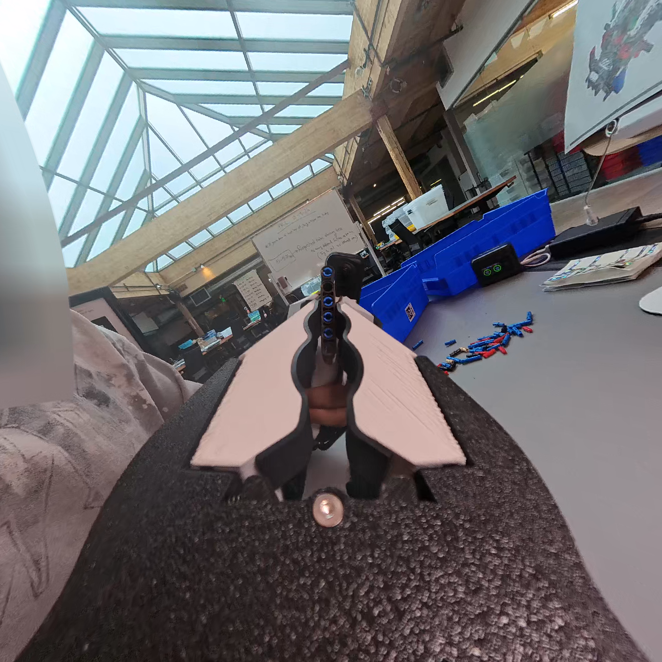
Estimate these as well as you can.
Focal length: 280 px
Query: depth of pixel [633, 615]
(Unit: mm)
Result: Somewhere near 113 mm.
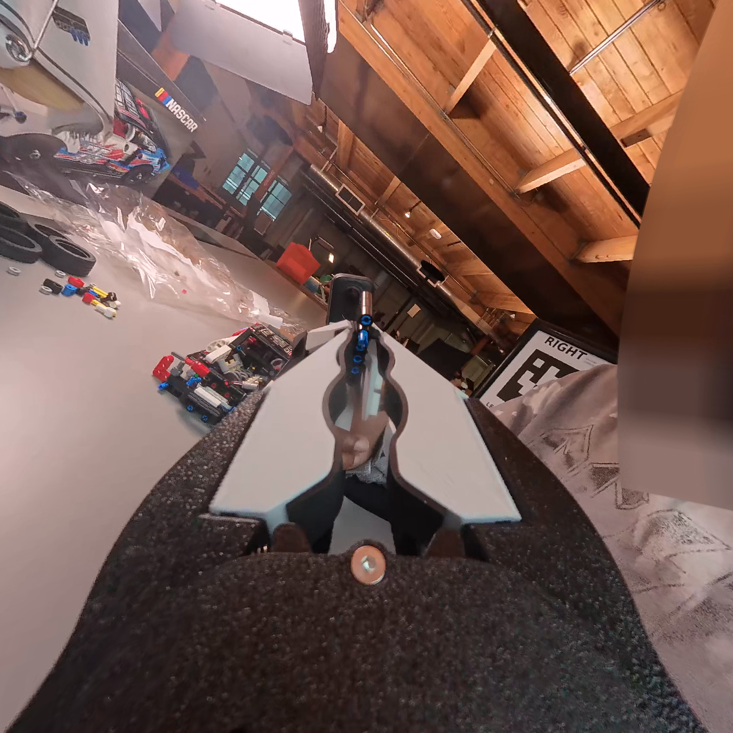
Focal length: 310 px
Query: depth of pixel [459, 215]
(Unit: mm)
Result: Somewhere near 4263 mm.
